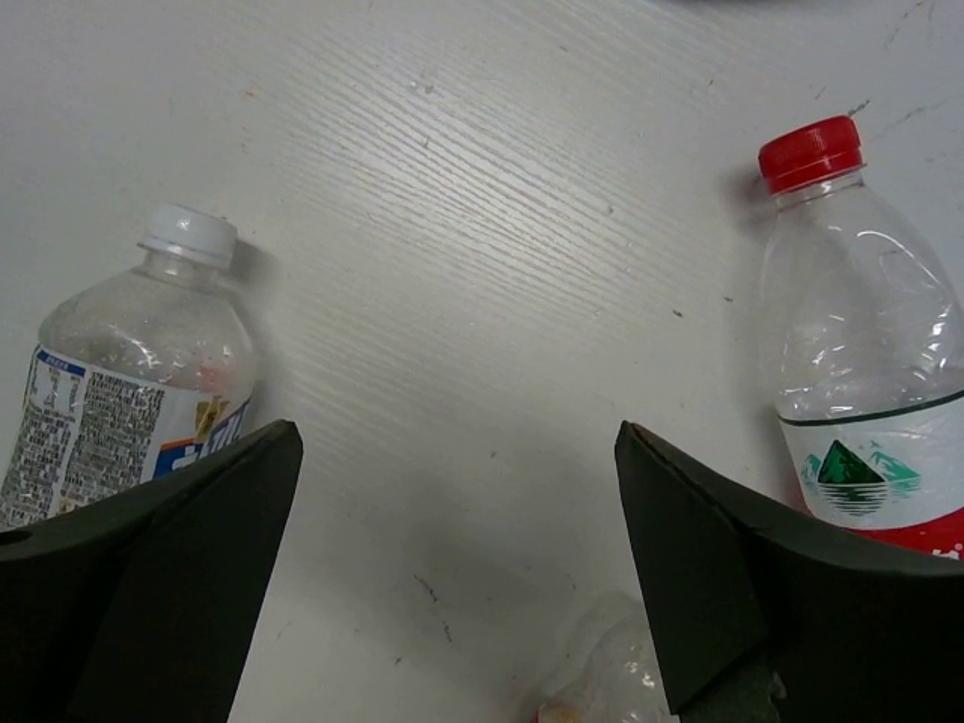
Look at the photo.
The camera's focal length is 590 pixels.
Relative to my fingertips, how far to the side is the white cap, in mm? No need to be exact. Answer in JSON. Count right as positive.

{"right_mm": -95}

